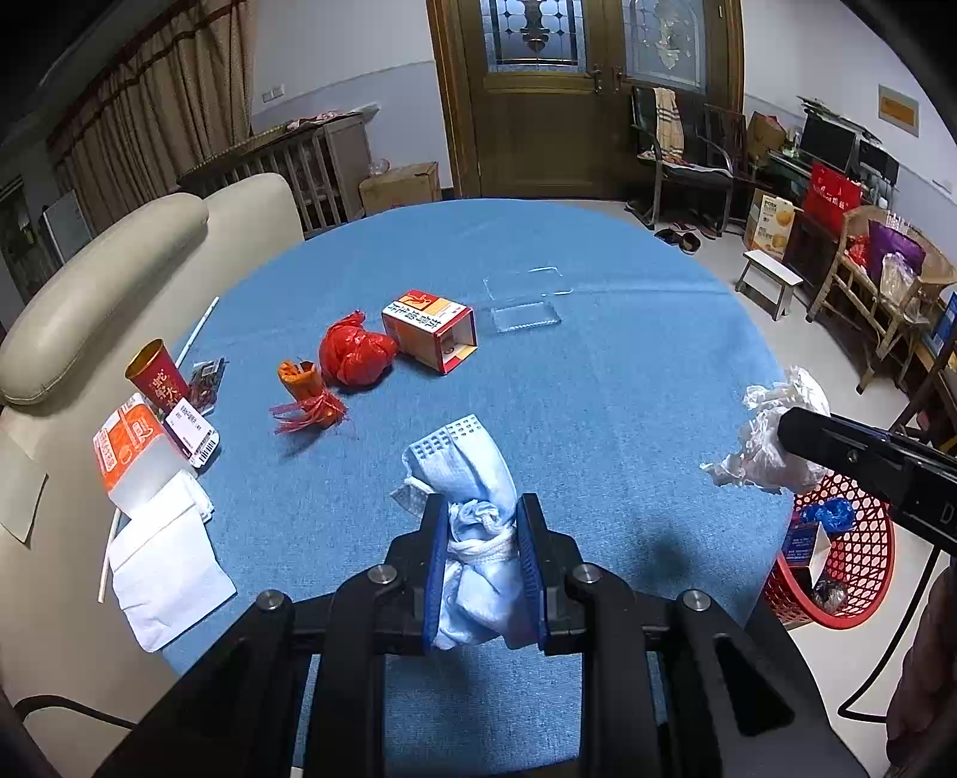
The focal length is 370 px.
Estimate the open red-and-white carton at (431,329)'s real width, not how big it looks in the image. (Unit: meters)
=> That'd be about 0.065 m.
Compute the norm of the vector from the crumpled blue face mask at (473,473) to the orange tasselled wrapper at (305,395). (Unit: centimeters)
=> Best guess: 21.4 cm.
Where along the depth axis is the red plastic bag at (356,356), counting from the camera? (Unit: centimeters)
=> Approximately 31.3 cm.
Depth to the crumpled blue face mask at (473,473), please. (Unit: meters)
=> About 0.118 m from the camera.
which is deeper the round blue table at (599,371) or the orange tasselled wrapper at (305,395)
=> The round blue table is more distant.
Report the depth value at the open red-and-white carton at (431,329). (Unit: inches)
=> It's 12.3 in away.
